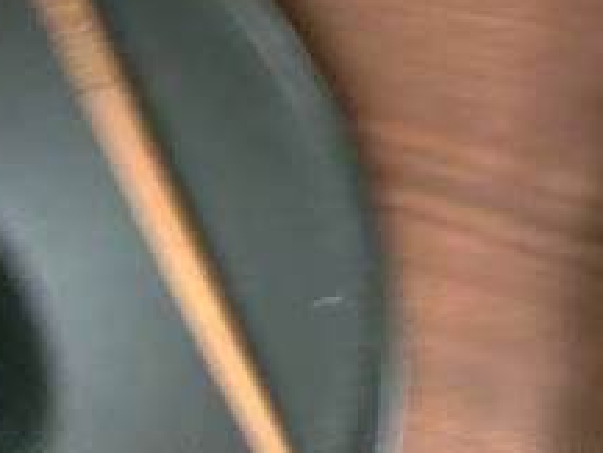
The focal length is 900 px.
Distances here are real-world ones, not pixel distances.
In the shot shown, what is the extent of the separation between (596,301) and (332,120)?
0.10 metres

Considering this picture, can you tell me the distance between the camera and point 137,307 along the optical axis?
0.33 metres

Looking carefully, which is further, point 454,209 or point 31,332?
point 31,332

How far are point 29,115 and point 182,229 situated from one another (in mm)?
69

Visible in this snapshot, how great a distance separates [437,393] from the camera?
304mm

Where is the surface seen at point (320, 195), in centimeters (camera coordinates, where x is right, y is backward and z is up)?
(0.7, -29.4, 1.0)

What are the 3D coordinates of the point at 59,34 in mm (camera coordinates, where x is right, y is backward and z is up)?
(-81, -310, 65)

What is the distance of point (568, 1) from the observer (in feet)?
0.84

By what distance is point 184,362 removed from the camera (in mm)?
332

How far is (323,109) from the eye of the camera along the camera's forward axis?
0.932 feet

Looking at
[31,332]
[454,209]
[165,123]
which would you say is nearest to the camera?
[454,209]

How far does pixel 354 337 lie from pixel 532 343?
0.06 meters

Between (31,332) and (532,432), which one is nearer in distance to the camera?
(532,432)

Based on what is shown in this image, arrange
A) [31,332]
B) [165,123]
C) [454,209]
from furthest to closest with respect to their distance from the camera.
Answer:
[31,332], [165,123], [454,209]

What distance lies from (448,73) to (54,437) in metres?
0.21

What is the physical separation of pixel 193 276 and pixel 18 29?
0.10 m

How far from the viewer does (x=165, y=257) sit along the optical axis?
321 mm

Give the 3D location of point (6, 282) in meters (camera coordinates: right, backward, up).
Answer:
(-0.111, -0.348, -0.021)

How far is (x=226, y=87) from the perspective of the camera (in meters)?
0.29

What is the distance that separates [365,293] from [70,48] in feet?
0.42

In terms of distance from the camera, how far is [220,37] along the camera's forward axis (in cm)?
29.0

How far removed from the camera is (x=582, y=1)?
25.5 cm
